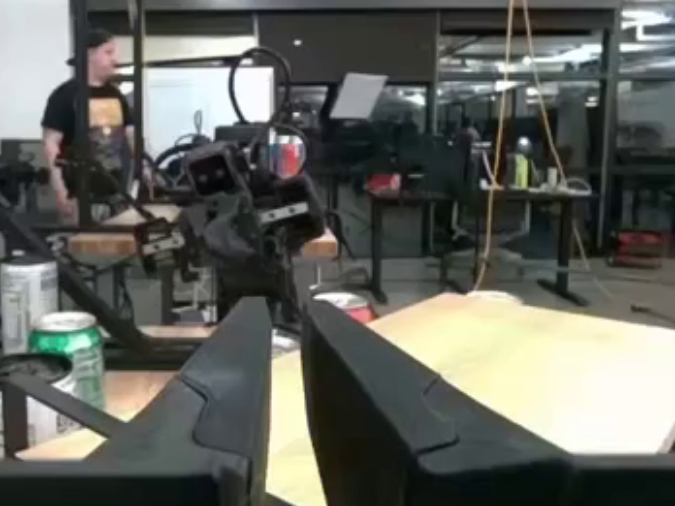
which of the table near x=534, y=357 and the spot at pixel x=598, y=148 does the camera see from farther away the spot at pixel x=598, y=148
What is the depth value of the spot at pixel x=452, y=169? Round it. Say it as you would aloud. four hundred twenty-two centimetres
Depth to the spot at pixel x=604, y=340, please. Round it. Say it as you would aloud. forty centimetres
